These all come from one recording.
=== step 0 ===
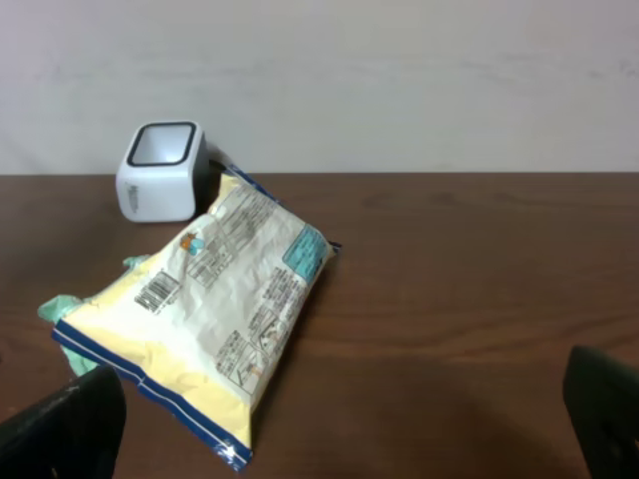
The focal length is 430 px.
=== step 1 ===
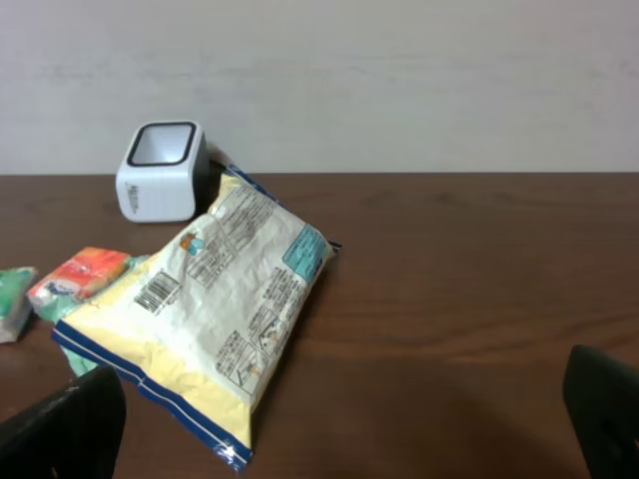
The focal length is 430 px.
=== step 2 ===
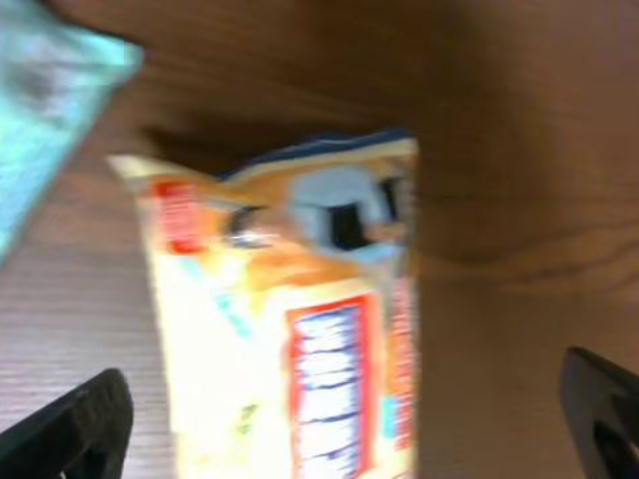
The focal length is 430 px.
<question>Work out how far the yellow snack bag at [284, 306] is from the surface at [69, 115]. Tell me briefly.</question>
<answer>Best guess: 4.6 inches.</answer>
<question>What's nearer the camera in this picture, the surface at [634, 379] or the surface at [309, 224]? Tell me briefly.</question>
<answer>The surface at [634, 379] is in front.</answer>
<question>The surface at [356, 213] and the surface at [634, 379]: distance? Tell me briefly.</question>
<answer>Around 4.3 inches.</answer>
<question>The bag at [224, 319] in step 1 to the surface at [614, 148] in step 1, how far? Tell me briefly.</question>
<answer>I'd say 21.9 inches.</answer>
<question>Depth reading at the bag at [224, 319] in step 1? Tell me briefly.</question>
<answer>10.9 inches or so.</answer>
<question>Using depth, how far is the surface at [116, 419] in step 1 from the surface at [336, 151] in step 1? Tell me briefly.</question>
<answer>I get 21.1 inches.</answer>
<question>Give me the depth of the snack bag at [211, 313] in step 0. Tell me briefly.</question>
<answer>Estimated at 10.8 inches.</answer>
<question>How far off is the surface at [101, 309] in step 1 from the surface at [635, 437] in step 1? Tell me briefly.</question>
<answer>Around 10.0 inches.</answer>
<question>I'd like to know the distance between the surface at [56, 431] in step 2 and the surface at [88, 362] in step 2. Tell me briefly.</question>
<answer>They're about 5.2 inches apart.</answer>
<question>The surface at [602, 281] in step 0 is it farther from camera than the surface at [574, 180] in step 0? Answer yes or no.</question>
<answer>No.</answer>
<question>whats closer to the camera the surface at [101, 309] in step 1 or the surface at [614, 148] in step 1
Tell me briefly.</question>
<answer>The surface at [101, 309] in step 1 is the nearer one.</answer>
